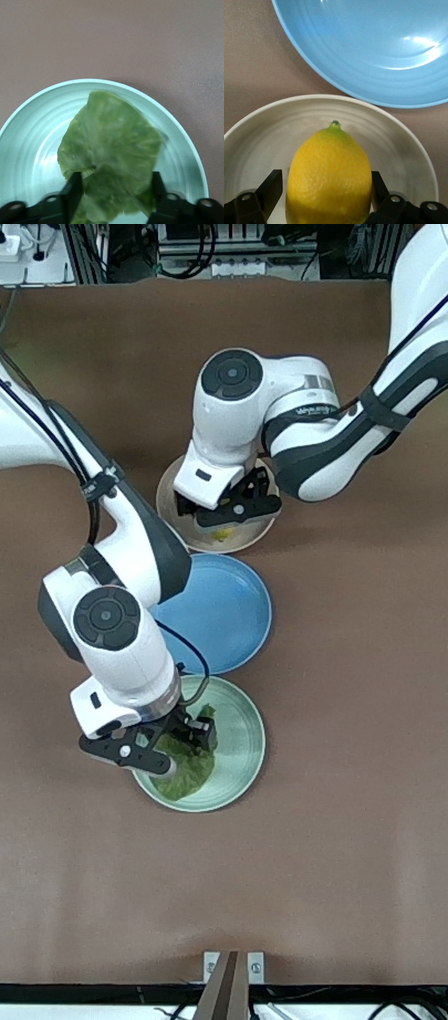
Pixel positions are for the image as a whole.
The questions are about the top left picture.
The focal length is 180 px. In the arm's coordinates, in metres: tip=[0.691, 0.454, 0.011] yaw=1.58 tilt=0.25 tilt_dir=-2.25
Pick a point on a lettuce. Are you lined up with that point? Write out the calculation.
Lettuce: at (110, 154)
Spot straight below the gripper: (116, 178)
Gap right in the image ~ 0.000 m
Gap up in the image ~ 0.025 m
Image right, in the arm's axes = (cos(yaw), sin(yaw)) = (cos(1.58), sin(1.58)) = (-0.009, 1.000)
Image up, in the arm's axes = (-sin(yaw), cos(yaw)) = (-1.000, -0.009)
Move = gap right * image right + gap up * image up = 0.000 * (-0.009, 1.000) + 0.025 * (-1.000, -0.009) = (-0.025, 0.000) m
Target = tip + move = (0.691, 0.454) + (-0.025, 0.000) = (0.666, 0.454) m
Distance to move = sqrt((-0.025)**2 + 0.000**2) = 0.025 m
Lined up (within 0.02 m)? 0.025 >= 0.02, so no
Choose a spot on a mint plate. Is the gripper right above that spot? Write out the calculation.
Mint plate: at (19, 144)
Spot straight below the gripper: (116, 178)
Gap right in the image ~ -0.096 m
Gap up in the image ~ 0.030 m
Image right, in the arm's axes = (cos(yaw), sin(yaw)) = (cos(1.58), sin(1.58)) = (-0.009, 1.000)
Image up, in the arm's axes = (-sin(yaw), cos(yaw)) = (-1.000, -0.009)
Move = gap right * image right + gap up * image up = -0.096 * (-0.009, 1.000) + 0.030 * (-1.000, -0.009) = (-0.029, -0.096) m
Target = tip + move = (0.691, 0.454) + (-0.029, -0.096) = (0.662, 0.358) m
Distance to move = sqrt((-0.029)**2 + (-0.096)**2) = 0.100 m
Lined up (within 0.02 m)? 0.100 >= 0.02, so no
